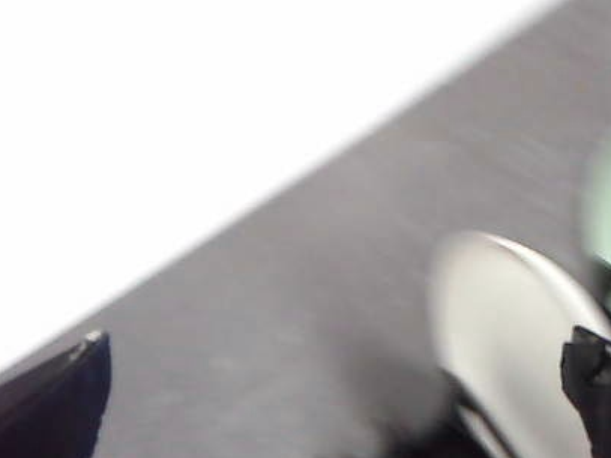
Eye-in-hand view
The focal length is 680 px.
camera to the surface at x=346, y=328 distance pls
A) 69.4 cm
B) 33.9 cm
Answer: A)
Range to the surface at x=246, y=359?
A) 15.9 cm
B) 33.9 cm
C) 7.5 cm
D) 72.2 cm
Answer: D)
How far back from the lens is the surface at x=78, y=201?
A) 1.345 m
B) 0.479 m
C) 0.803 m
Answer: C)
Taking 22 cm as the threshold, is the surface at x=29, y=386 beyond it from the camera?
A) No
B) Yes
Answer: A)
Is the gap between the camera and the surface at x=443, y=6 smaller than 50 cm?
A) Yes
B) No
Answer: B)
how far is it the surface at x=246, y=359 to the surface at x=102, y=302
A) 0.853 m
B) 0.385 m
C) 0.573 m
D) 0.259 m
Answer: D)
